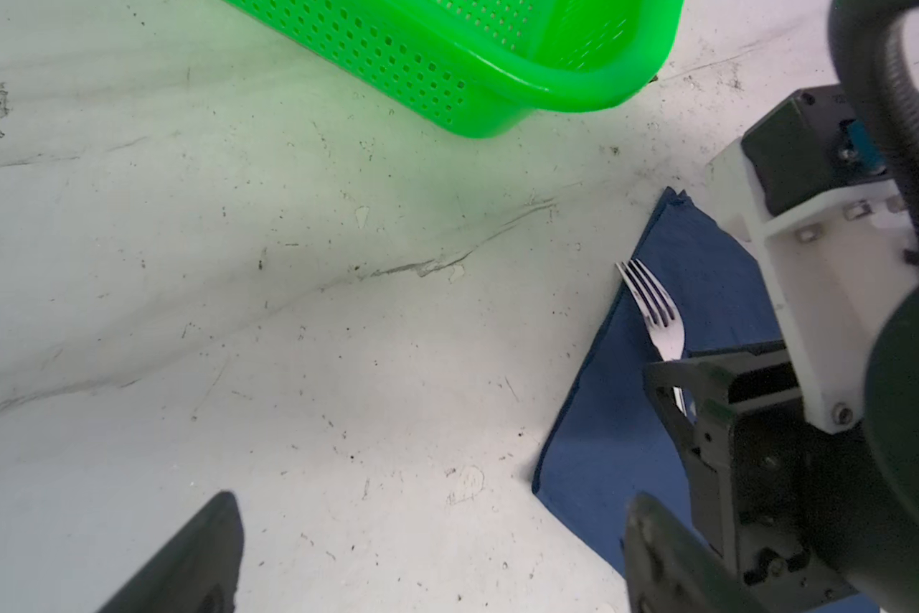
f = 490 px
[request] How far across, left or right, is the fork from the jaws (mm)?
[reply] 127 right
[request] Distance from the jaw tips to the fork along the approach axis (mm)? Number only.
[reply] 174
